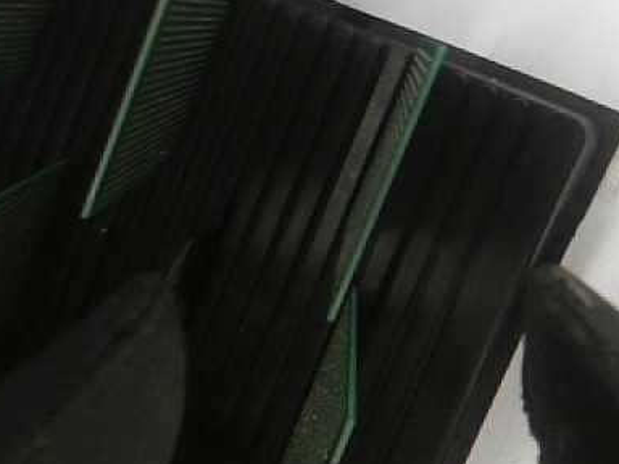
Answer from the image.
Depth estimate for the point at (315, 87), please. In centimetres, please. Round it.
24 centimetres

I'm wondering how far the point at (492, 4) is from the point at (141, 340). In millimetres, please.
188 millimetres

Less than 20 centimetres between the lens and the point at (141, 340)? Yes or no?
yes

